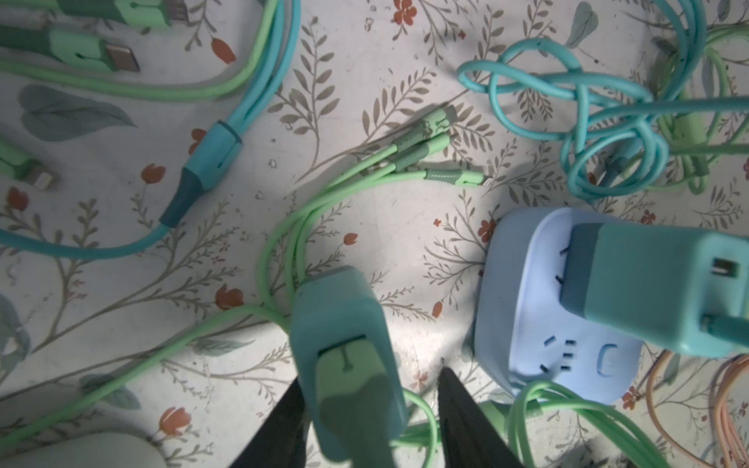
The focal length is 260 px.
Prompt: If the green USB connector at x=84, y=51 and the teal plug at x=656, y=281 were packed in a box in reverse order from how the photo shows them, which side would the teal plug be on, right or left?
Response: left

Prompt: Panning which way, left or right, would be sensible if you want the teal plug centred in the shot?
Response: right

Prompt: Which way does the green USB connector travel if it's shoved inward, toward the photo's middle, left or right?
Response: right

